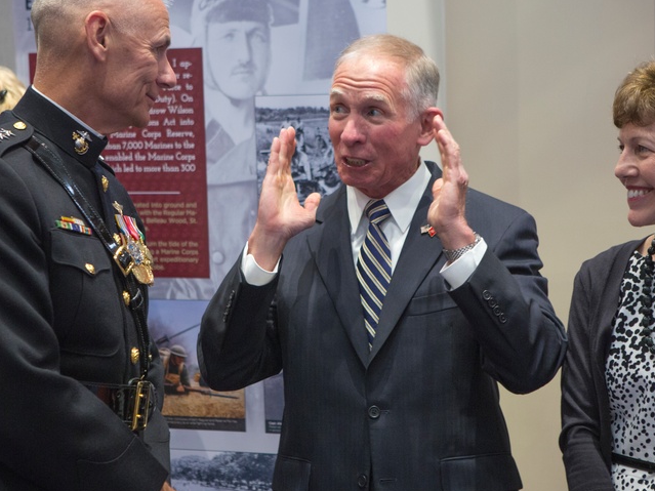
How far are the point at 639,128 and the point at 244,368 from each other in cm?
110

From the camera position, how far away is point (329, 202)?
272 cm

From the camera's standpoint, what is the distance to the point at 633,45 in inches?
139

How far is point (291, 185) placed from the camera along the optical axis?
2529mm

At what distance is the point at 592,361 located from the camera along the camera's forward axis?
8.48 ft

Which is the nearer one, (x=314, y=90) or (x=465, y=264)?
(x=465, y=264)

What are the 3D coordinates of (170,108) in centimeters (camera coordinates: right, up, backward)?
(-55, 48, -365)

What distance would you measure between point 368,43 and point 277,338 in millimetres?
768

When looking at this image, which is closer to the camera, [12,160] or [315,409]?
[12,160]

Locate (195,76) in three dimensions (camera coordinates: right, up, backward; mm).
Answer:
(-456, 583, -3619)

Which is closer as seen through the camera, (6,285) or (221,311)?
(6,285)

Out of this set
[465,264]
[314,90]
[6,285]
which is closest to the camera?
[6,285]

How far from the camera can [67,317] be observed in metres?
2.02

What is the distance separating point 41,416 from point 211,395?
180 centimetres

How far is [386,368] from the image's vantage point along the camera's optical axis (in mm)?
2418

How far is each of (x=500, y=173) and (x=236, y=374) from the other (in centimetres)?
152

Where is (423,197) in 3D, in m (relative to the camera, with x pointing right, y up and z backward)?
(0.23, 0.12, -2.58)

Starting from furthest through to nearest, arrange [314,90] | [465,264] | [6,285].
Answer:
[314,90] → [465,264] → [6,285]

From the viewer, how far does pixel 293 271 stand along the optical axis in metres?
2.62

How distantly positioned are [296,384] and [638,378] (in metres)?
0.80

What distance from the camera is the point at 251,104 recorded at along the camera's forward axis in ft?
11.7

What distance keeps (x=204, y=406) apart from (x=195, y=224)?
63cm

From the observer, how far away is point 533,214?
3.69m
